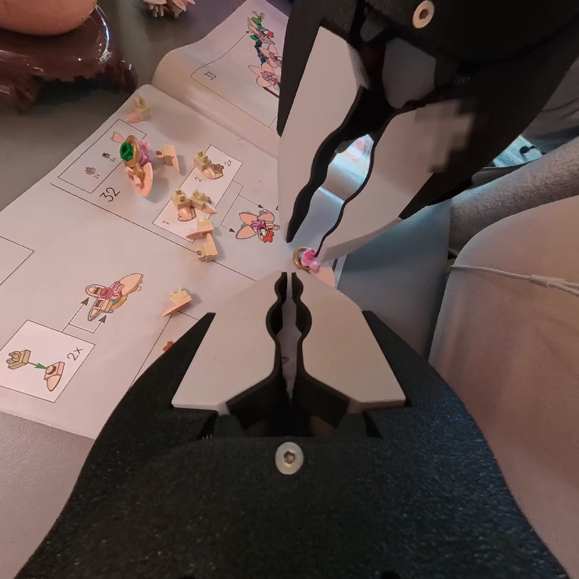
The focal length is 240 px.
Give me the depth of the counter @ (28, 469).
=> 0.094m
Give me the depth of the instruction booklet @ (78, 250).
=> 0.124m
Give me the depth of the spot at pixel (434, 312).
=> 0.199m
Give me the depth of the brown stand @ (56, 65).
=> 0.126m
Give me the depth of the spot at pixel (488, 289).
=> 0.168m
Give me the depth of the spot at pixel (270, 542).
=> 0.040m
